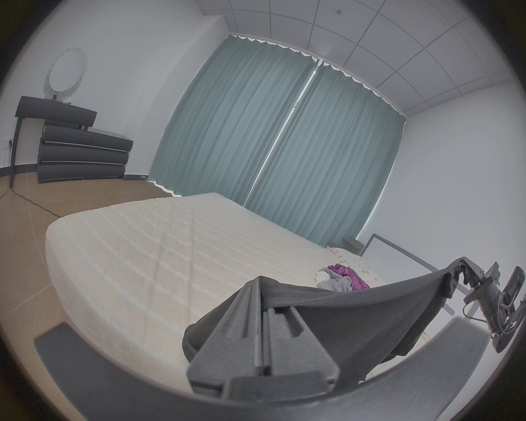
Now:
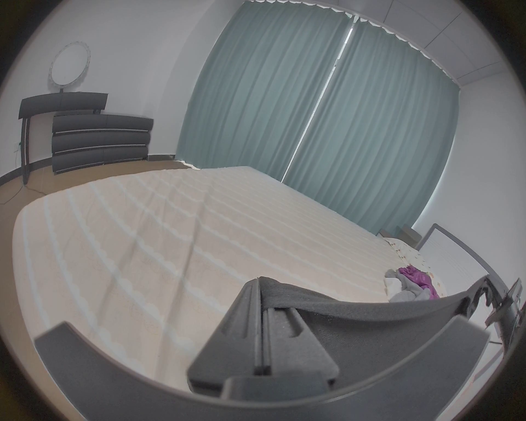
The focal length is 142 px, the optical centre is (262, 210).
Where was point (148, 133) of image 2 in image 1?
[126, 154]
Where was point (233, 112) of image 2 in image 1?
[204, 143]
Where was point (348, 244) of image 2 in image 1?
[290, 251]
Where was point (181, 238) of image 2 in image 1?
[185, 244]
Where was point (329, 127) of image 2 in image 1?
[283, 161]
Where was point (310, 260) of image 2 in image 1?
[258, 258]
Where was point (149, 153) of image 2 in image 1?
[126, 172]
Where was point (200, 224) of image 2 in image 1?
[193, 237]
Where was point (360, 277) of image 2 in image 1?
[295, 270]
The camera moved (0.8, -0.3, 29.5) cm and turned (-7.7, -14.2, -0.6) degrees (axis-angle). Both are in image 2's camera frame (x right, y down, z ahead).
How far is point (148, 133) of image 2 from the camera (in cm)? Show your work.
Match in image 1: (126, 154)
Lens distortion: too large to triangulate
Estimated depth ≈ 135.2 cm
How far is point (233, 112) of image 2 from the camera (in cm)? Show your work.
Match in image 1: (204, 143)
Lens distortion: too large to triangulate
Estimated depth ≈ 145.9 cm
